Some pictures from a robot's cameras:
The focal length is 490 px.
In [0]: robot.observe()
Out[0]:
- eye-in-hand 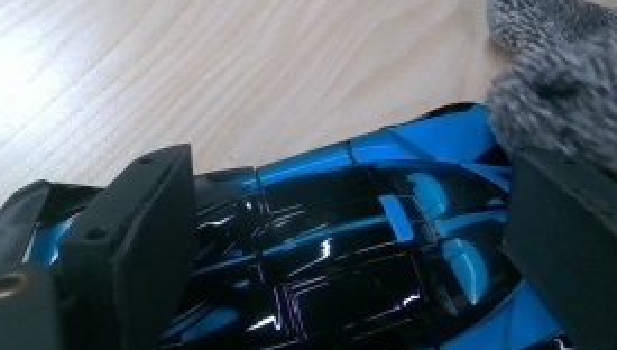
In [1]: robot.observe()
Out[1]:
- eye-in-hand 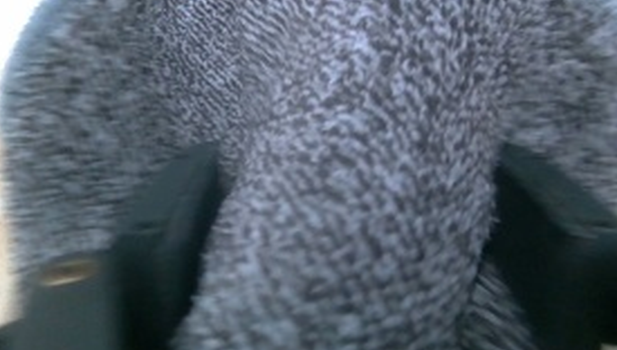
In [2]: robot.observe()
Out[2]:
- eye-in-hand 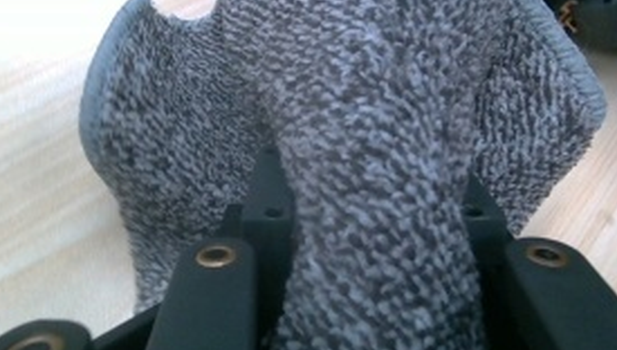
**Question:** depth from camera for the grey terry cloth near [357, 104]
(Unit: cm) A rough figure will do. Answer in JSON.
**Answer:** {"answer_cm": 8}

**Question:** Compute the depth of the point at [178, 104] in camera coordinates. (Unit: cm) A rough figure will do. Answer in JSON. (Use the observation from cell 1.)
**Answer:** {"answer_cm": 10}

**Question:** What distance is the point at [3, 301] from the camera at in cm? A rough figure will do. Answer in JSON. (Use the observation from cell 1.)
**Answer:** {"answer_cm": 10}

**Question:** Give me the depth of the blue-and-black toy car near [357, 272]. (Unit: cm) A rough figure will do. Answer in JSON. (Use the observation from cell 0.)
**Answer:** {"answer_cm": 9}

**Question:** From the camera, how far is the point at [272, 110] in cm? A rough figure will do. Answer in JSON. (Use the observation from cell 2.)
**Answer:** {"answer_cm": 9}

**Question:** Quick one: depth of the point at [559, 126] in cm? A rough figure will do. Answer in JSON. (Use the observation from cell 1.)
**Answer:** {"answer_cm": 10}

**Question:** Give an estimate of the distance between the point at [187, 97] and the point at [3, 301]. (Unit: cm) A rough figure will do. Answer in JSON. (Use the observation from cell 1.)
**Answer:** {"answer_cm": 5}

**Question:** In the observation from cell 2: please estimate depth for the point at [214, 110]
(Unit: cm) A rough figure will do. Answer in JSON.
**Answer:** {"answer_cm": 11}

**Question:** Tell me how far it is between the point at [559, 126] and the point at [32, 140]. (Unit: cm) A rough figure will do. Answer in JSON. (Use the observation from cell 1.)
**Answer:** {"answer_cm": 10}

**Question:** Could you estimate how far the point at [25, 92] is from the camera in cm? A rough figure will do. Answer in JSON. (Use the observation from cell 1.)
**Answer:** {"answer_cm": 9}

